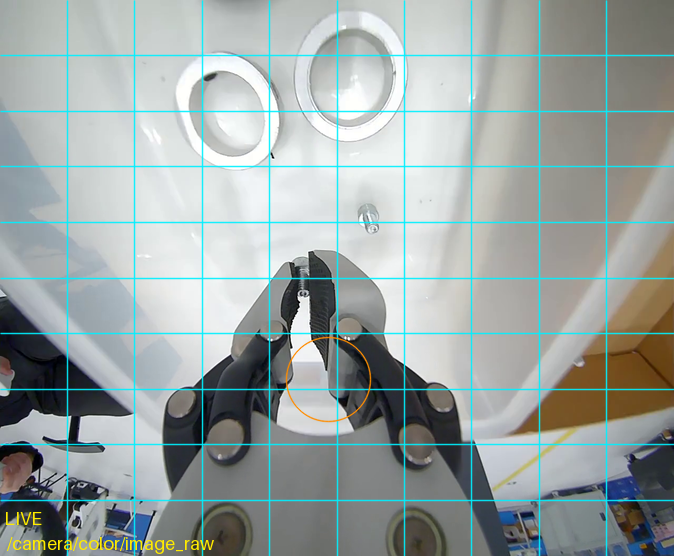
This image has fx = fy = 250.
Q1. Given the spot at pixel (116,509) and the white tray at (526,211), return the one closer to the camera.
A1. the white tray at (526,211)

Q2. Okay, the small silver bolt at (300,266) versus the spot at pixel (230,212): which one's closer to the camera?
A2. the small silver bolt at (300,266)

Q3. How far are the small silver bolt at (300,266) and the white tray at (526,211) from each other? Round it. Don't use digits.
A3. twelve centimetres

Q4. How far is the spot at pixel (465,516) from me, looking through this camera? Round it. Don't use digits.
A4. five centimetres

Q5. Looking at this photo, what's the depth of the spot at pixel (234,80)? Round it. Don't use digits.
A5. twelve centimetres

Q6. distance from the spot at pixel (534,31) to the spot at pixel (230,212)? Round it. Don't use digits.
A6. eighteen centimetres

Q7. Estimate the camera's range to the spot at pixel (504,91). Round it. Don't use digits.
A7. eleven centimetres

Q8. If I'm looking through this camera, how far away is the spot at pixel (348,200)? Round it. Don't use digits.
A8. fifteen centimetres

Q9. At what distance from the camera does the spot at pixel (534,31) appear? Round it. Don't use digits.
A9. nine centimetres

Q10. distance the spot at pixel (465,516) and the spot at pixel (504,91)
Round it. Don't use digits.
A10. sixteen centimetres

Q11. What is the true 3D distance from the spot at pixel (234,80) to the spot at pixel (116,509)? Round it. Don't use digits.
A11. six hundred eighty-seven centimetres

